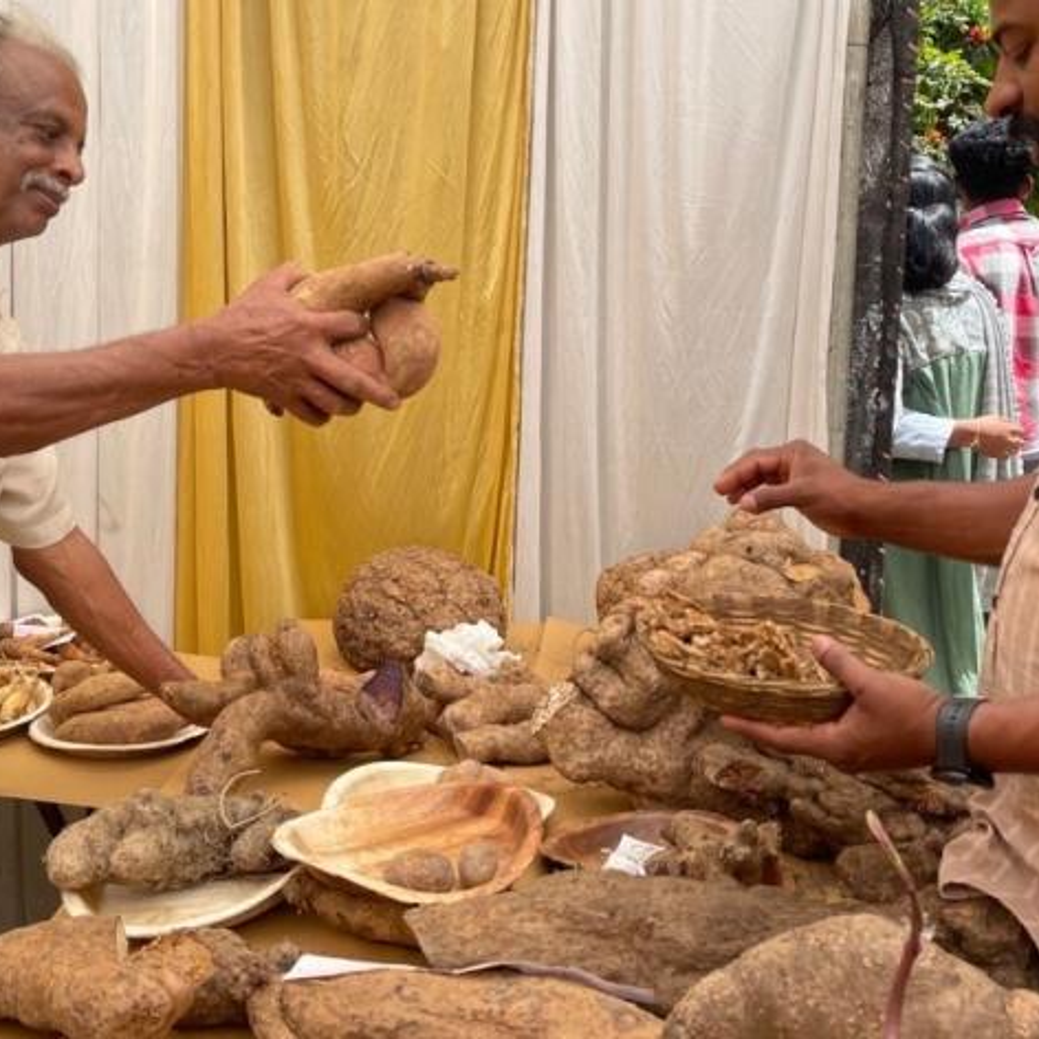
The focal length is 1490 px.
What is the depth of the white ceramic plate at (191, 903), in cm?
237.1
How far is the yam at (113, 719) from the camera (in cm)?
336.7
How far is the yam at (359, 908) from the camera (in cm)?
231.1
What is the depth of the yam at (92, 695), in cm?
351.2
